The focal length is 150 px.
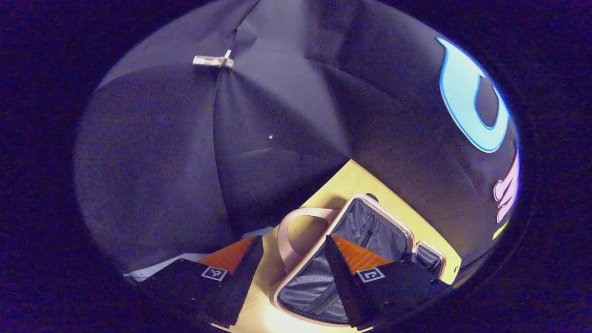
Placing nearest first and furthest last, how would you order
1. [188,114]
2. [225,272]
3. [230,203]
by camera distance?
1. [225,272]
2. [188,114]
3. [230,203]

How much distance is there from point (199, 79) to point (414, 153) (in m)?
0.609

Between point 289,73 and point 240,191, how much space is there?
0.496 m

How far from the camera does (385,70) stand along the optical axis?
0.244 m

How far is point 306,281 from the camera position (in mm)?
154

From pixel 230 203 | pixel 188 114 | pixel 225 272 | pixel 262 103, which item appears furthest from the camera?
pixel 230 203

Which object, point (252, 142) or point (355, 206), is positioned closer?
point (355, 206)

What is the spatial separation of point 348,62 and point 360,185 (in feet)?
1.409

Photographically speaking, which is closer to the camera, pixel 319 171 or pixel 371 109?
pixel 371 109

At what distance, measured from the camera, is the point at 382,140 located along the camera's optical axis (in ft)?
1.286

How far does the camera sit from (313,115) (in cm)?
42.8

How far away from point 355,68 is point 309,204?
425mm

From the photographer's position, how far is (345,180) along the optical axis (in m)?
0.459

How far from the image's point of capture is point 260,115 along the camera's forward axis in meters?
0.399

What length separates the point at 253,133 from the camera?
430 millimetres

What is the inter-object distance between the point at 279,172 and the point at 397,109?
45.9 centimetres

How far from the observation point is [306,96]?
386 mm

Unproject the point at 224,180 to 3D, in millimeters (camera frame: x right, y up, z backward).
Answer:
(-254, -58, -488)

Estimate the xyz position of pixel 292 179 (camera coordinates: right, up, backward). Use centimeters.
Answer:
(-1.4, -5.8, -60.3)

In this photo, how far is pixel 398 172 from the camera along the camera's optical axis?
41.7 centimetres

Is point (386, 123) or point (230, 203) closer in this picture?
point (386, 123)

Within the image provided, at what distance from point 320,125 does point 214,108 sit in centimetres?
31.9

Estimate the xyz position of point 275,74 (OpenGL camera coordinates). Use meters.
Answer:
(-0.054, 0.284, -0.329)
